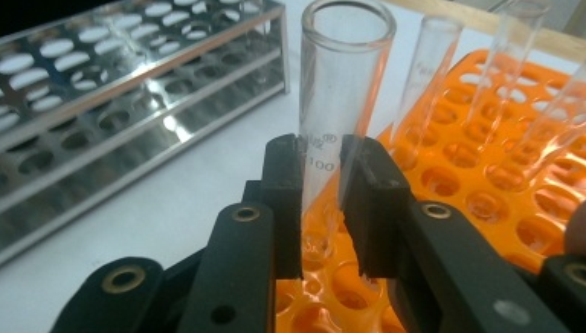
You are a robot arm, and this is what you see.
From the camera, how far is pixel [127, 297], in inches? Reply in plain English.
Looking through the camera, pixel [127, 297] is about 2.2in away.
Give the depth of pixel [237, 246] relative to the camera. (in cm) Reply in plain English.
The distance from the camera to pixel [237, 246] is 6.2cm.
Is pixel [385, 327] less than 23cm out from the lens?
yes
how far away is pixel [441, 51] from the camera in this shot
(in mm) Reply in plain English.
Pixel [441, 51] sits 127mm from the camera.
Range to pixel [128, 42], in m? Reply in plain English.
Looking through the camera, pixel [128, 42] is about 0.204m away.
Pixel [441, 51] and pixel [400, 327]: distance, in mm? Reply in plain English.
The distance of pixel [441, 51] from pixel [400, 327] is about 103mm.
